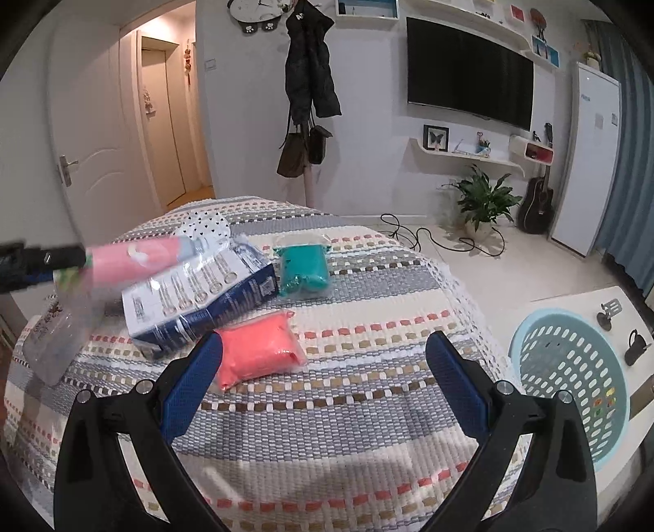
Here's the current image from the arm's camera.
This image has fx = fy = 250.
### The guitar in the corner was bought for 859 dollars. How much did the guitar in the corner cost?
The guitar cost 859 dollars.

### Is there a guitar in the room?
Yes, there is.

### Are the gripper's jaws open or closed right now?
The gripper is open.

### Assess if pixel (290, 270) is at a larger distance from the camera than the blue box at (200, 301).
Yes.

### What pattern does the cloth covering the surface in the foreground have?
Woven stripes with rows of small dashes

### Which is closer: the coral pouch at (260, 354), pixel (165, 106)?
The coral pouch at (260, 354).

